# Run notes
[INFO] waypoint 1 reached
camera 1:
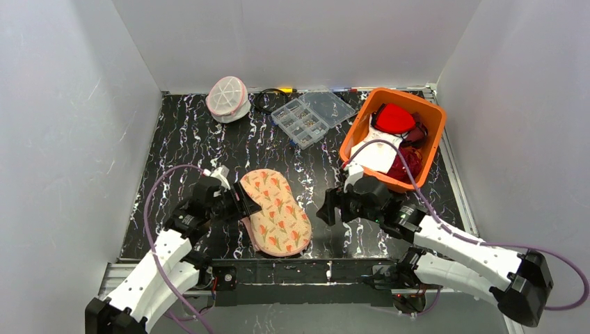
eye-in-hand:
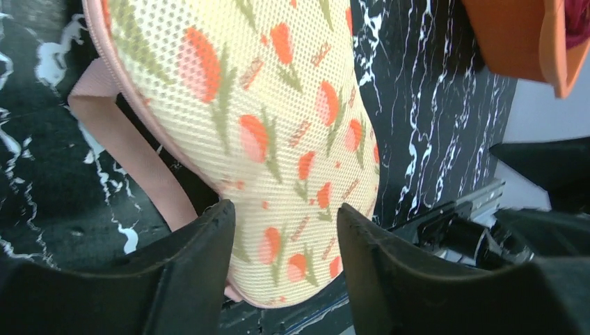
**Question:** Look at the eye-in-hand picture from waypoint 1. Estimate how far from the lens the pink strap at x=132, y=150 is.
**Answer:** Measured from the camera, the pink strap at x=132, y=150 is 7.1 in away.

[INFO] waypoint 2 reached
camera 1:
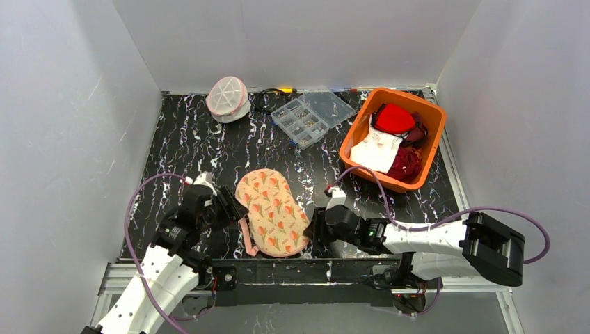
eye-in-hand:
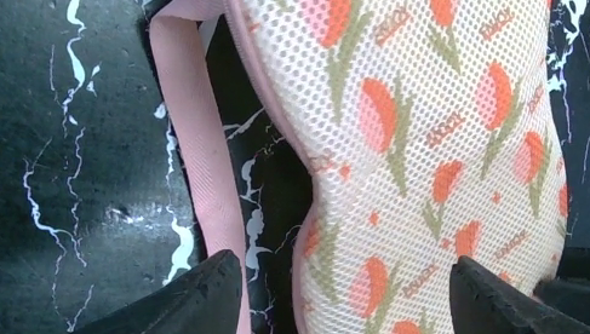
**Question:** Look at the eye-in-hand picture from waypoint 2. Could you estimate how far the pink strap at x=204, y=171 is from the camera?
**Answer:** Looking through the camera, the pink strap at x=204, y=171 is about 9.0 in away.

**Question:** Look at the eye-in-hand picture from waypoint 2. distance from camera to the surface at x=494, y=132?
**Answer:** The surface at x=494, y=132 lies at roughly 9.4 in from the camera.

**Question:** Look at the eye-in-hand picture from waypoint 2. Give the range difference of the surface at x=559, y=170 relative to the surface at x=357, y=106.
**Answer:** The front-to-back separation from the surface at x=357, y=106 back to the surface at x=559, y=170 is 3.4 in.

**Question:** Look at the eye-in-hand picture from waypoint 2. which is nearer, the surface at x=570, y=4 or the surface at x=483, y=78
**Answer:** From the camera's viewpoint, the closer of the surface at x=570, y=4 and the surface at x=483, y=78 is the surface at x=483, y=78.

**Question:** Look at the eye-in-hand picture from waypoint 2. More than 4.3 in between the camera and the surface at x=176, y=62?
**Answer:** Yes

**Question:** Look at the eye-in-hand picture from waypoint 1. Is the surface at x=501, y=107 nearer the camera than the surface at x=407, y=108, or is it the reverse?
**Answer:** Looking at the surface at x=501, y=107 and the surface at x=407, y=108, the camera sits closer to the surface at x=407, y=108.

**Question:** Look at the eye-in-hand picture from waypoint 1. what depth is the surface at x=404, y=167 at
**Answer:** The z-distance from the camera to the surface at x=404, y=167 is 15.5 in.

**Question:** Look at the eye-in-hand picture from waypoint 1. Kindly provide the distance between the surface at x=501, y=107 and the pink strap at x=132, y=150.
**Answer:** The Euclidean distance from the surface at x=501, y=107 to the pink strap at x=132, y=150 measures 25.8 in.

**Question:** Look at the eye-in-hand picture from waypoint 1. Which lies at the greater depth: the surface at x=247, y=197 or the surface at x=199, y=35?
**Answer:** Of the surface at x=247, y=197 and the surface at x=199, y=35, the one with the larger depth is the surface at x=247, y=197.

